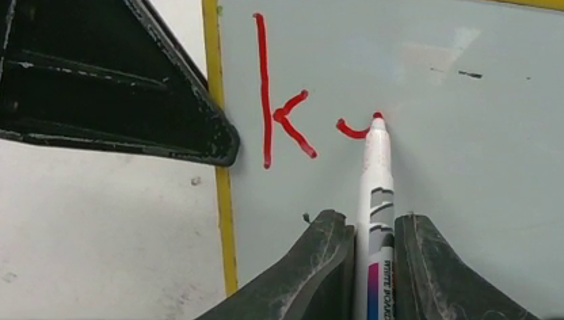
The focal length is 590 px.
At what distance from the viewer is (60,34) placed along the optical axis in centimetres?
19.6

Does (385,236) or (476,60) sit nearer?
(385,236)

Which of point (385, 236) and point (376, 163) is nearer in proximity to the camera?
point (385, 236)

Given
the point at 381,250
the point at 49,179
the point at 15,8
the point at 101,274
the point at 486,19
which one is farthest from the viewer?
the point at 49,179

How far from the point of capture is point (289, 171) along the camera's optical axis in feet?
0.72

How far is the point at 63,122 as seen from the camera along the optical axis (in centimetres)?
20.4

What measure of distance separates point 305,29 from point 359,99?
2.9 centimetres

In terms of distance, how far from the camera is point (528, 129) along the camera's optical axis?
17.3 cm

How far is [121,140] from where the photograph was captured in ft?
0.69

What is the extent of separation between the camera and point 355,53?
0.19m

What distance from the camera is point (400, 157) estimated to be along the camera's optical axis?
196 millimetres

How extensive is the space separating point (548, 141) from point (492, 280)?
5.8 centimetres

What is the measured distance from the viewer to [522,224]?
0.19 m

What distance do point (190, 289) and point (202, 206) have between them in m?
0.06

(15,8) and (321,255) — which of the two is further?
(15,8)

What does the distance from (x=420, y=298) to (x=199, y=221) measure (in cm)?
31.1

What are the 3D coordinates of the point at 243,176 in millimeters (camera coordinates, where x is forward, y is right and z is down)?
(231, -14, 6)

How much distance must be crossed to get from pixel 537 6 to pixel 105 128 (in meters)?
0.14

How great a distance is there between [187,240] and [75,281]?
7.2cm

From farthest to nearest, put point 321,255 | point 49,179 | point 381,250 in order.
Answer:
point 49,179, point 381,250, point 321,255

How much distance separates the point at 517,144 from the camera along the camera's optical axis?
0.18 metres

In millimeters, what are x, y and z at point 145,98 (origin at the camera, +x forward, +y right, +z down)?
(210, -45, -21)

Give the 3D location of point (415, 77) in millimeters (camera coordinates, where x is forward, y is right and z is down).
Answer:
(181, 42, -26)
